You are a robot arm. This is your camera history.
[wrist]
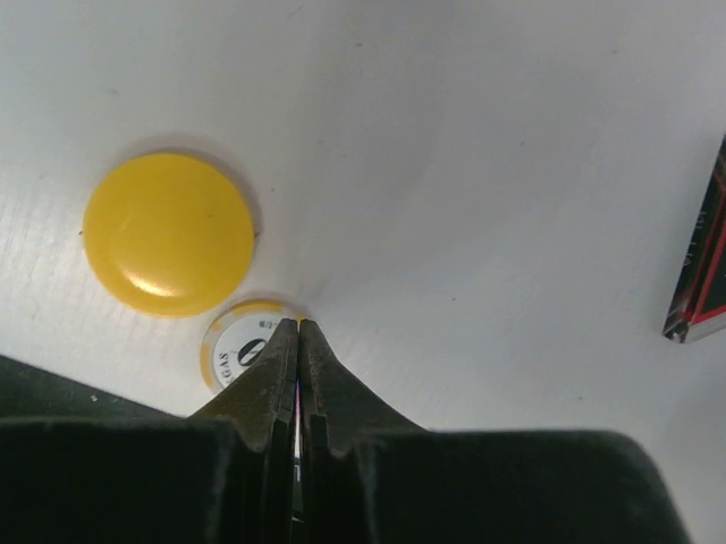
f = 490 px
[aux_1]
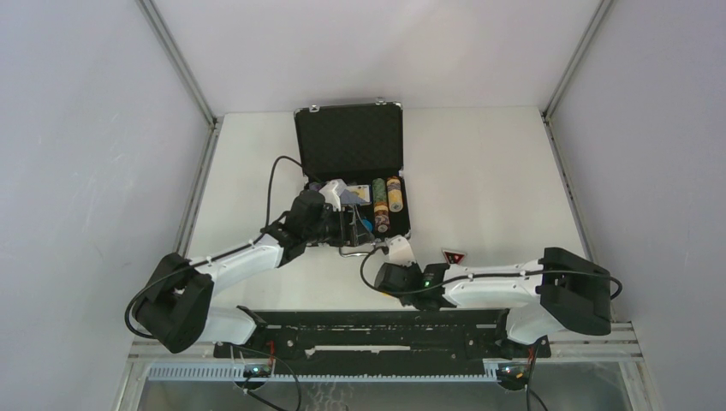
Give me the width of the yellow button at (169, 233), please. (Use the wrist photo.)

Edge to edge, the yellow button at (169, 233) spans 1.9in.

